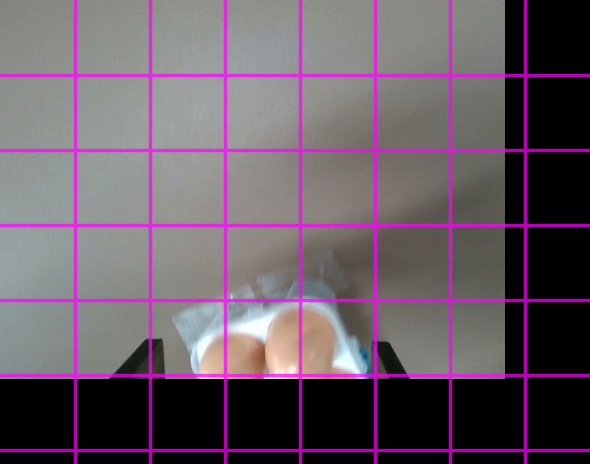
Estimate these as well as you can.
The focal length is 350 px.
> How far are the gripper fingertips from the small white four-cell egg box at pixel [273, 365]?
Around 4.7 centimetres, I'd say.
